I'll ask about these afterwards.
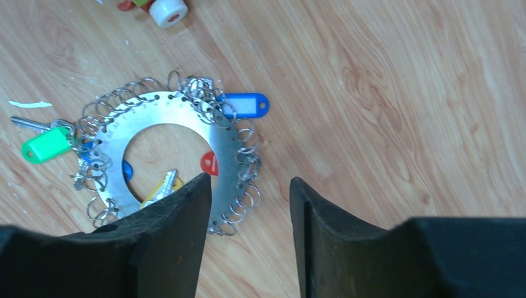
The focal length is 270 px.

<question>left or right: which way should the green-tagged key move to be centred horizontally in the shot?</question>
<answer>right</answer>
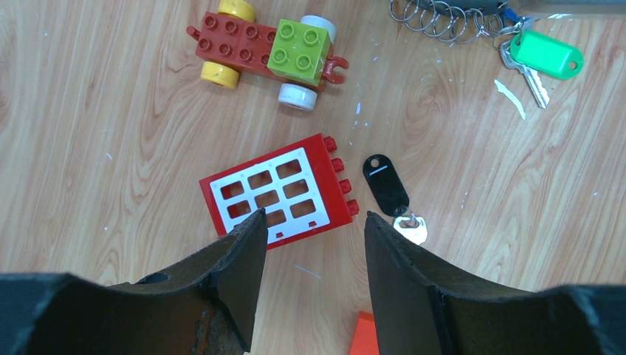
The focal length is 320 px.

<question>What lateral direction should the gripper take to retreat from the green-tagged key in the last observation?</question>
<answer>left</answer>
